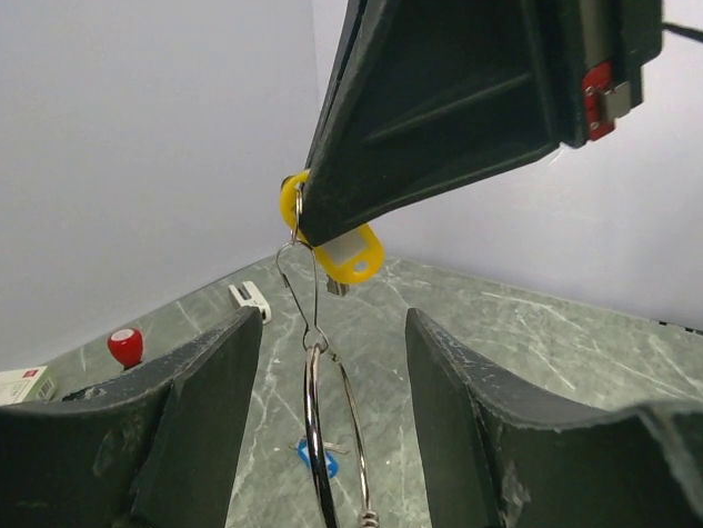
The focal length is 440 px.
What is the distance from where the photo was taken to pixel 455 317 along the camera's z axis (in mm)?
610

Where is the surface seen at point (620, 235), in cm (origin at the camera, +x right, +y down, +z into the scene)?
(38.0, -4.1, 61.1)

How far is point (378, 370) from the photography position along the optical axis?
515 mm

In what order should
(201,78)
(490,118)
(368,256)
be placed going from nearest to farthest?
(490,118), (368,256), (201,78)

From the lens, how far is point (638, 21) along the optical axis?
100mm

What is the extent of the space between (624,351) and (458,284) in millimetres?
251

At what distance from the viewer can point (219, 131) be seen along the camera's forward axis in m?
0.712

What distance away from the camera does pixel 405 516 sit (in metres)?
0.345

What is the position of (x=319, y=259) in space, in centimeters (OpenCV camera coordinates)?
(-1.1, -0.2, 15.4)

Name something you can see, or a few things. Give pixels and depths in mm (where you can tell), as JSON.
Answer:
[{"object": "keyring", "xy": [313, 426]}, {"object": "yellow-headed key", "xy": [347, 251], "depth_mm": 155}, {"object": "thin wire hook", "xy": [295, 281]}]

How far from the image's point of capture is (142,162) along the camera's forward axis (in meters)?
0.629

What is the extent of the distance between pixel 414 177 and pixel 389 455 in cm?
33.7

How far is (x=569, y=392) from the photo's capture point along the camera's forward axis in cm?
46.2

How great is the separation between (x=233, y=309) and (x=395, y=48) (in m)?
0.599

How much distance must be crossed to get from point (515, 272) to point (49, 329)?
0.710m

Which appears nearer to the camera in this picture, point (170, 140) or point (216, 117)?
point (170, 140)

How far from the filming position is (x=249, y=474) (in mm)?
391

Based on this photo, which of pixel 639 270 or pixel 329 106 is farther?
pixel 639 270
